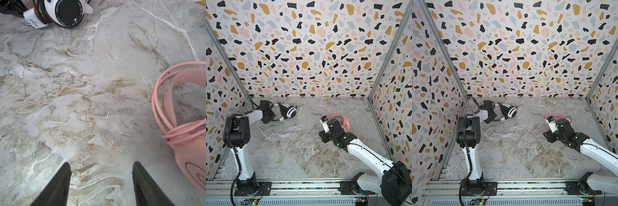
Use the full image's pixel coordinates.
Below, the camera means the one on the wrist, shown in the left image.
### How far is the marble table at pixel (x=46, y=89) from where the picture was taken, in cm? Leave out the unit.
28.0

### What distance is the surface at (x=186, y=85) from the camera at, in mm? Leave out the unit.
260

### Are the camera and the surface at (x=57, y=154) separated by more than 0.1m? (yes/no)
yes

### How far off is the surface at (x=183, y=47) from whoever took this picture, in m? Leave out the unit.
0.290

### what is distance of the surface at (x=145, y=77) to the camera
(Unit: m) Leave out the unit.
0.272

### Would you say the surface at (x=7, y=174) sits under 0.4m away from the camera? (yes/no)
yes

